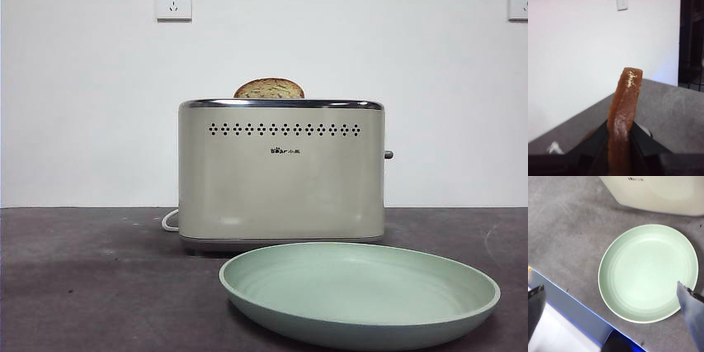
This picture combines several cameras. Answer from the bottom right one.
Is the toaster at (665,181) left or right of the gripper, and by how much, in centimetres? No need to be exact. 9 cm to the right.
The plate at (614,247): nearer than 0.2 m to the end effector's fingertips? No.
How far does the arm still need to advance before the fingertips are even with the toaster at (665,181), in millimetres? ~218 mm.
